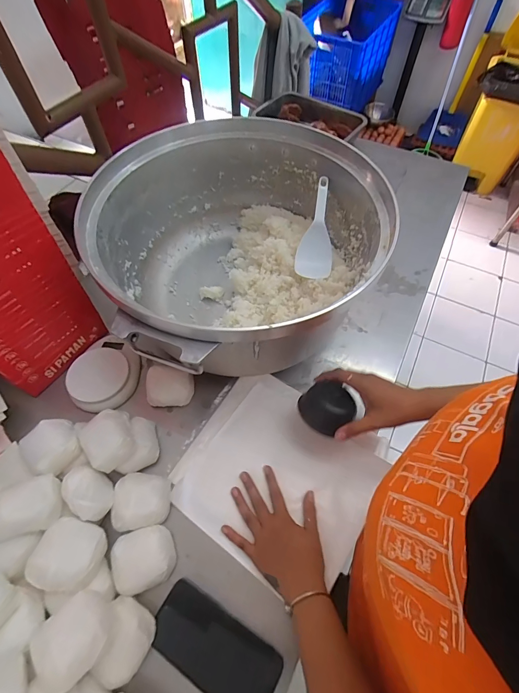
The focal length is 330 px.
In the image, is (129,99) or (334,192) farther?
(129,99)

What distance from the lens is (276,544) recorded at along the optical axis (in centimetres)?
47.4

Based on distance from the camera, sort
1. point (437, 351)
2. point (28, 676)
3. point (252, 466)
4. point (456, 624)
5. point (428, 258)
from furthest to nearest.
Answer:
point (437, 351), point (428, 258), point (252, 466), point (28, 676), point (456, 624)

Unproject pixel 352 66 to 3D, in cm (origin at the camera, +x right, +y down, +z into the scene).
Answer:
(47.7, -143.8, 168.5)

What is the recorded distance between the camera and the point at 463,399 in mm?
301

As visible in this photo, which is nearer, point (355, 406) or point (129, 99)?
point (355, 406)

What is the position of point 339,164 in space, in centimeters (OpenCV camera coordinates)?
(14.4, -32.7, 58.8)

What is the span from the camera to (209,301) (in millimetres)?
667

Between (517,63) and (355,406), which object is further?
(517,63)

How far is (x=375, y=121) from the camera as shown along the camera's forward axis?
205.4cm

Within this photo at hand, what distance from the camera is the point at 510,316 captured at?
166.5 cm

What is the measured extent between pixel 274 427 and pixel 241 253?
15.09 inches

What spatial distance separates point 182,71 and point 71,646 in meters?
1.124

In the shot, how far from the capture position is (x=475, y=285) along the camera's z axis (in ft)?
5.683

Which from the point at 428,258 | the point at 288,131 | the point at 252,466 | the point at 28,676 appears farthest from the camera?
the point at 428,258

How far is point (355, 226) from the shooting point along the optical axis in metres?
0.593

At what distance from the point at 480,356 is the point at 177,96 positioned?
1608 mm

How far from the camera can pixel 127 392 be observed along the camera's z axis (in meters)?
0.590

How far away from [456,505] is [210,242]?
0.688 m

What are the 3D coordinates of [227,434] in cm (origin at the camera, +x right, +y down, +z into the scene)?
(-5.4, 14.9, 55.9)

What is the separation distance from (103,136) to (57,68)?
165 millimetres

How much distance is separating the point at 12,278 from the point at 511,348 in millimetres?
1912

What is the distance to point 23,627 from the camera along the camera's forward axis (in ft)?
1.270
